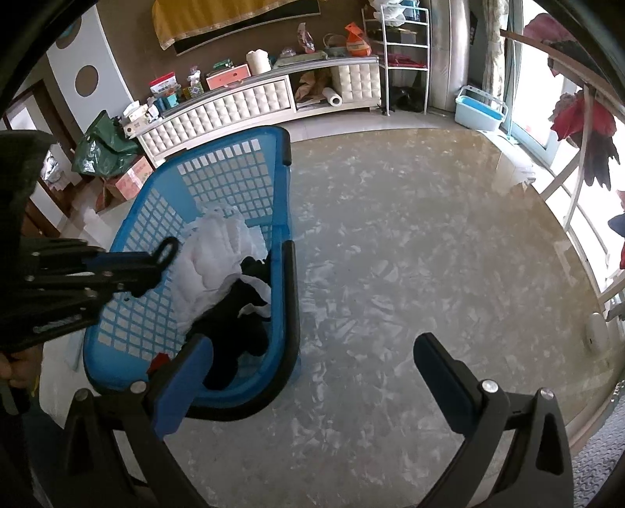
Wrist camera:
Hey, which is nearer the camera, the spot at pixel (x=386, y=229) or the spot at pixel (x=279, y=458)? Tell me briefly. I'd say the spot at pixel (x=279, y=458).
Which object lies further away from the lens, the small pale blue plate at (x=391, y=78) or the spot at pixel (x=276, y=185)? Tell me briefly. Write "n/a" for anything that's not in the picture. n/a
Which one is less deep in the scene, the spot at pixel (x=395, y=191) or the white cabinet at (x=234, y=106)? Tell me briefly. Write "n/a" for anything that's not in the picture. The spot at pixel (x=395, y=191) is nearer.
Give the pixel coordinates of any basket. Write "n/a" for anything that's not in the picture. (x=236, y=138)
